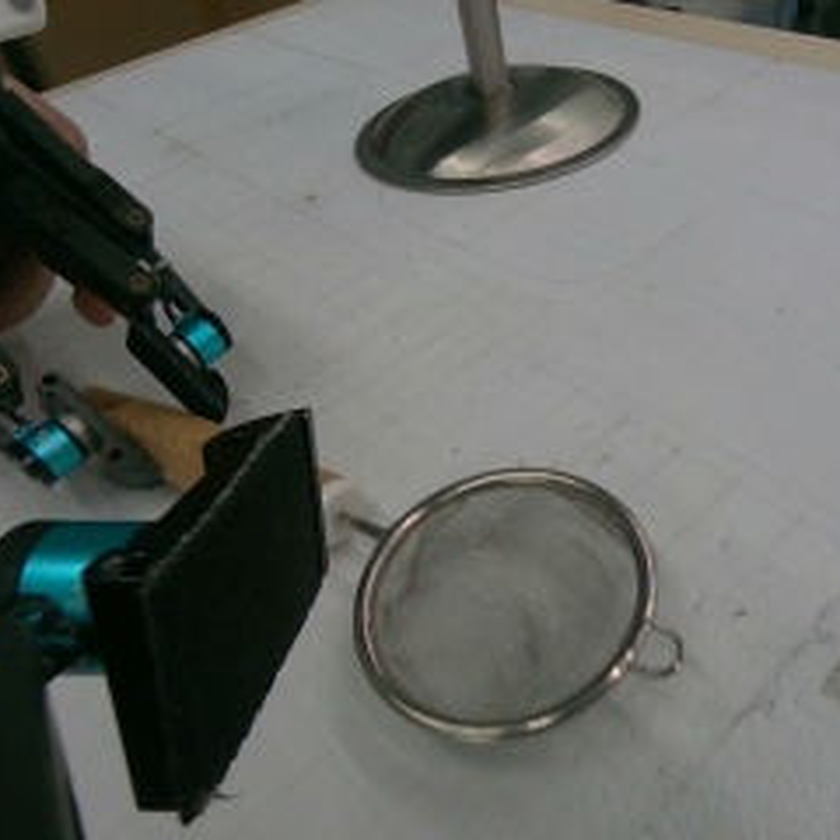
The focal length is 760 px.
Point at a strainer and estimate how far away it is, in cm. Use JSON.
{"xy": [509, 579], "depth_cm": 19.3}
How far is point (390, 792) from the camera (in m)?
0.159
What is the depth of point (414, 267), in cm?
30.5
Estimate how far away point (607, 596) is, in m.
0.186
